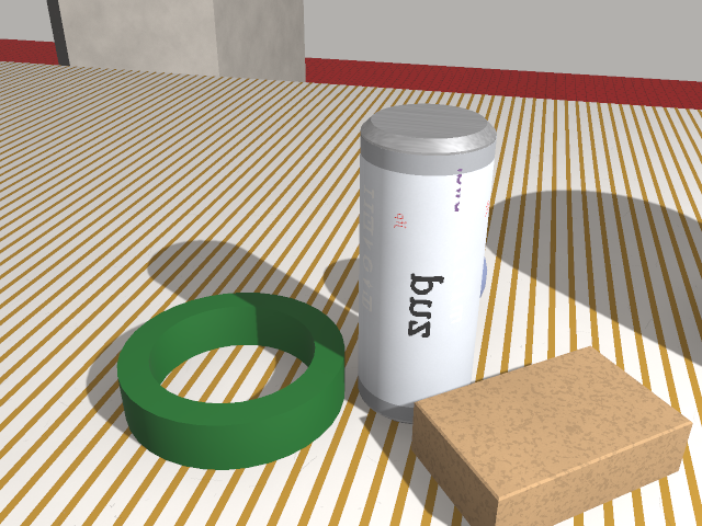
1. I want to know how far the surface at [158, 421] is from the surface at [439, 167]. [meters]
0.15
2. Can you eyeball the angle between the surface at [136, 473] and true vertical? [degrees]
90
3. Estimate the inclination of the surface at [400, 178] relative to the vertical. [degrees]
0
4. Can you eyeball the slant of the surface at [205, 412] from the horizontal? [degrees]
0
